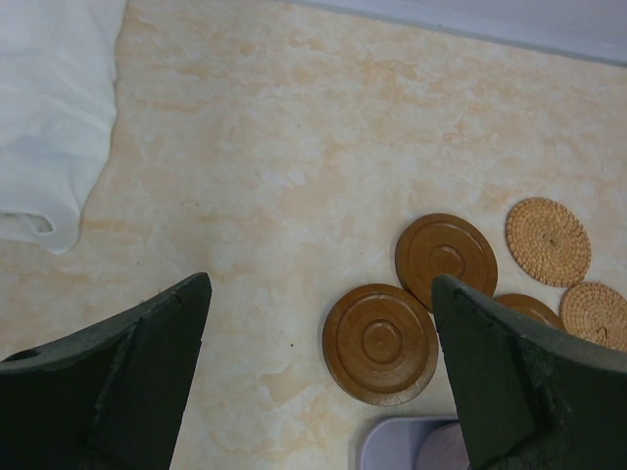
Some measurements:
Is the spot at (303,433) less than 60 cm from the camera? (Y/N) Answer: Y
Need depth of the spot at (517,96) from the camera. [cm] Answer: 51.0
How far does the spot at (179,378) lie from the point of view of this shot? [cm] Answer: 11.9
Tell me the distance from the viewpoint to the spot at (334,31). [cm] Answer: 48.8
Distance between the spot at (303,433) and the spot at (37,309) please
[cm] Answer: 24.4
